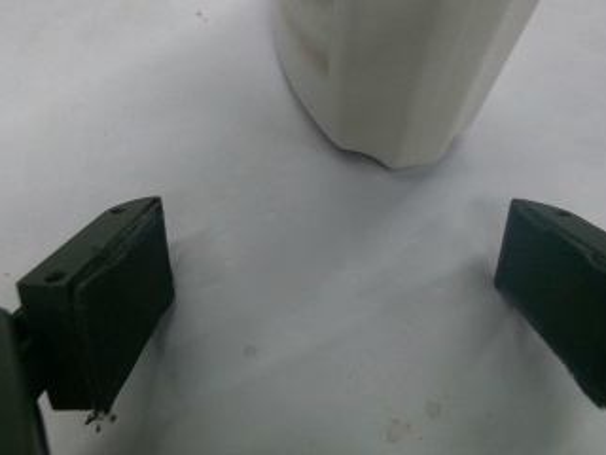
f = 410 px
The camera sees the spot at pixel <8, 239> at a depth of eleven centimetres.
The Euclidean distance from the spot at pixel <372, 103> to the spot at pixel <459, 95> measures two centimetres.
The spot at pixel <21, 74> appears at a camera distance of thirteen centimetres.
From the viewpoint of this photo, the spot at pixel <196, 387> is nine centimetres away.
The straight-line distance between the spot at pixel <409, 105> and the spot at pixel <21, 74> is twelve centimetres.
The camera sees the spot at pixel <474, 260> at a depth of eleven centimetres.
